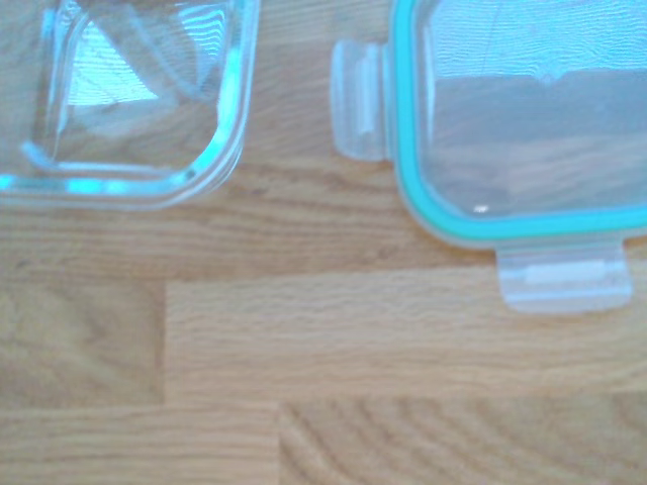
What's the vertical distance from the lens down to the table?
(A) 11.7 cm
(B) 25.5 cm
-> B
